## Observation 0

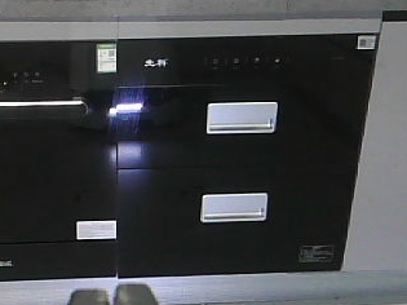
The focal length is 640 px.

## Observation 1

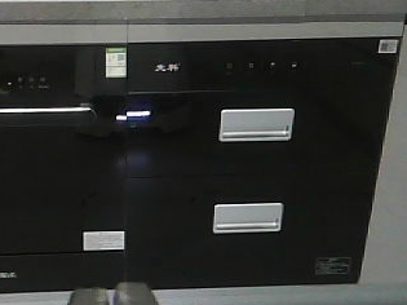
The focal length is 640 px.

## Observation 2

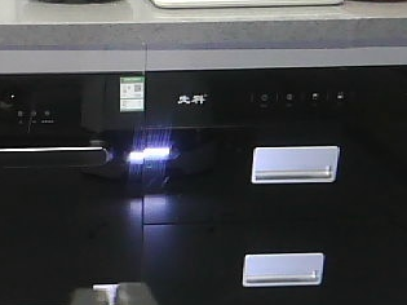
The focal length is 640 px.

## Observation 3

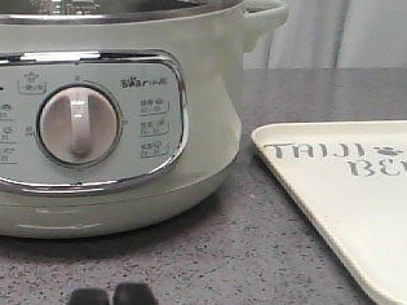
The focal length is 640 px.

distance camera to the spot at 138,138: 0.33 meters
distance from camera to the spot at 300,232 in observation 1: 1.60 meters
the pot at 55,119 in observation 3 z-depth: 0.30 meters
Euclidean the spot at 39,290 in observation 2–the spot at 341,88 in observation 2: 0.71 meters
